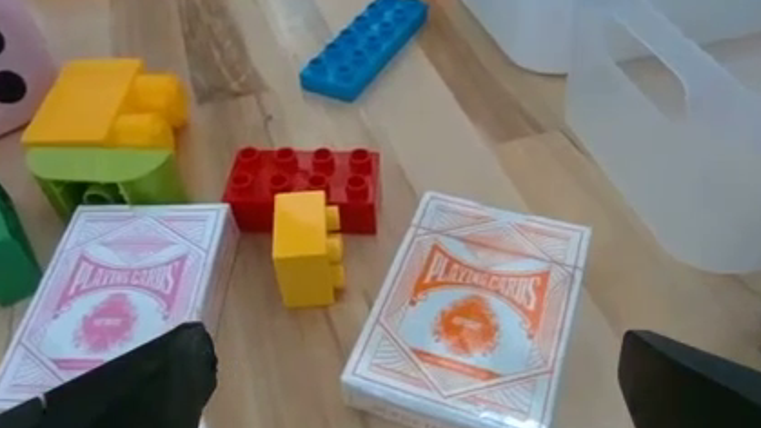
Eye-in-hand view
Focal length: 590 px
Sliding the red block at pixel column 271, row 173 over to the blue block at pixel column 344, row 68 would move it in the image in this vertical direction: up.
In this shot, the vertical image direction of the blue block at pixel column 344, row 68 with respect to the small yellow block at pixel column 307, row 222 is up.
